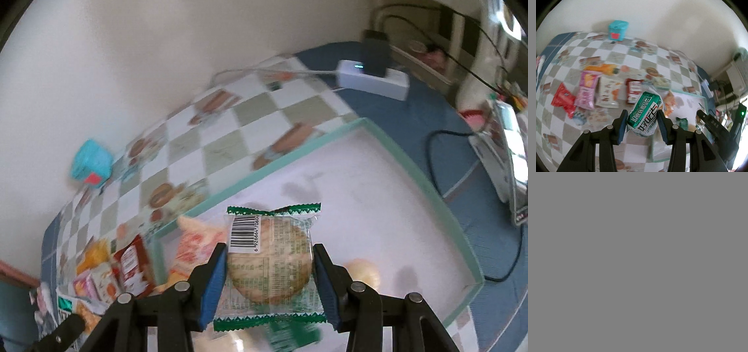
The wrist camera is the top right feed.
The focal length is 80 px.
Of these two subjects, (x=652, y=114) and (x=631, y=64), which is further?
(x=631, y=64)

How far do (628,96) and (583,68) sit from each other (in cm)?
19.8

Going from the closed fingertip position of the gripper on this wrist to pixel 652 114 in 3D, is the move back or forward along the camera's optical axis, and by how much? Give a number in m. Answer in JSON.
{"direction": "back", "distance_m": 0.027}

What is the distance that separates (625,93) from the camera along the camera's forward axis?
9.47 inches

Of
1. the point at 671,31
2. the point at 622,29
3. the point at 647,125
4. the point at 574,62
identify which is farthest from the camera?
the point at 671,31

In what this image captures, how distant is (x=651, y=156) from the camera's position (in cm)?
18.4

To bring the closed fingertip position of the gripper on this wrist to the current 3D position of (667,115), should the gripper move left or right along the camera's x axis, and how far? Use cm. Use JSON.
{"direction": "right", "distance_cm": 7.5}

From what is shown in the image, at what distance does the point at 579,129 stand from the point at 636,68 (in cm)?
27.8

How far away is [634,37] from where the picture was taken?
0.36 metres

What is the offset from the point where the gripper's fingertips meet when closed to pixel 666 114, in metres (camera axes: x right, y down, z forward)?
(0.069, 0.031, 0.082)

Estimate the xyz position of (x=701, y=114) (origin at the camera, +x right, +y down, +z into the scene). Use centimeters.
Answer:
(15.7, 6.2, 16.6)

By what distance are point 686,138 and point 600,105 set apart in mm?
205

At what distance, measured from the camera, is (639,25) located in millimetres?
303

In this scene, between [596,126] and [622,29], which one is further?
[622,29]

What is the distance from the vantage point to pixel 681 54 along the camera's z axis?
40.6cm

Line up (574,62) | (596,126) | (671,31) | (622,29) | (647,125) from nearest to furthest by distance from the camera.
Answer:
(647,125) < (596,126) < (574,62) < (622,29) < (671,31)

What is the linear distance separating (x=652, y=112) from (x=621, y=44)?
1.117ft

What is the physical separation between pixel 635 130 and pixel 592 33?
50.4 cm

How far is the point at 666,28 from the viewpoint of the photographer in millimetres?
295

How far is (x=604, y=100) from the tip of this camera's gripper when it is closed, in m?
0.12

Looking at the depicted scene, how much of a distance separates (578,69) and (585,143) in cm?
27.8

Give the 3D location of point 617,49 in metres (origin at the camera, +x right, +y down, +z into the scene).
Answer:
(-0.102, -0.179, 0.303)

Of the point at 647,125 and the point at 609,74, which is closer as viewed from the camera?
the point at 647,125

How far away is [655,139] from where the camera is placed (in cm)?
20.7

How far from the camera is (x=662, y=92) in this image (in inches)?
10.73

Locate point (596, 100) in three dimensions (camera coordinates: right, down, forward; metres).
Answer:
(-0.128, 0.027, 0.204)

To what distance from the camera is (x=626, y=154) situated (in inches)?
6.73
